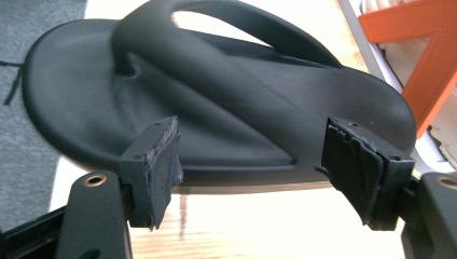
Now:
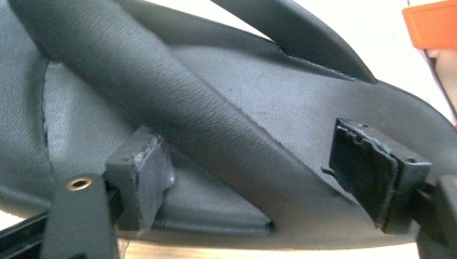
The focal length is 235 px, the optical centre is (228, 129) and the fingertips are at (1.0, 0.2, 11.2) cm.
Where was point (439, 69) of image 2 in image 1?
[388, 57]
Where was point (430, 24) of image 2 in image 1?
[378, 25]
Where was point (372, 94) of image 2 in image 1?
[341, 76]
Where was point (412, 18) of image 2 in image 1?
[365, 22]
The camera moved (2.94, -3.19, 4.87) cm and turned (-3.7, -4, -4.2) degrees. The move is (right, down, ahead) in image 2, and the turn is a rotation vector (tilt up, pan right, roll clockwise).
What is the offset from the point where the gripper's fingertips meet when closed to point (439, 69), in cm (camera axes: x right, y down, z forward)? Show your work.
Same point in image 1: (388, 57)
Lens distortion: small
Corrected for the turn = (388, 57) rotated by (3.7, 4, 4.2) degrees = (423, 49)
Shift in y = 49 - 69 = -20 px
Pixels from centre = 49 - 129 = -80 px
Depth = (focal length × move down - pixels from centre × move ahead) / shift = (235 × (-3.19) - (-80) × 4.87) / (-20) = (-749.65 - (-389.6)) / (-20) = -360.05 / (-20) = 18.0 cm
Right of the camera = (x - centre x) × depth / focal length = (439 - 228) × 18.0 / 235 = 16.2 cm
Down from the camera = (y - centre y) × depth / focal length = (69 - 129) × 18.0 / 235 = -4.6 cm
Offset = (right, down, depth) - fingertips = (16.2, -4.6, 18.0) - (1.0, 0.2, 11.2) = (15.2, -4.8, 6.8) cm
If I closed now, would that point be between the fingertips? no
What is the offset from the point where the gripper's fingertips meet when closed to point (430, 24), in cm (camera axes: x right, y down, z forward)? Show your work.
Same point in image 1: (378, 25)
Lens distortion: small
Corrected for the turn = (378, 25) rotated by (3.7, 4, 4.2) degrees = (416, 13)
Shift in x = 416 - 430 = -14 px
Pixels from centre = 416 - 228 = 188 px
Depth = (focal length × move right - pixels from centre × move ahead) / shift = (235 × 2.94 - 188 × 4.87) / (-14) = (690.9 - 915.56) / (-14) = -224.66 / (-14) = 16.0 cm
Right of the camera ≈ 13.9 cm
Down from the camera ≈ -7.3 cm
Offset = (right, down, depth) - fingertips = (13.9, -7.3, 16.0) - (1.0, 0.2, 11.2) = (12.9, -7.5, 4.8) cm
If I closed now, would that point be between the fingertips? no
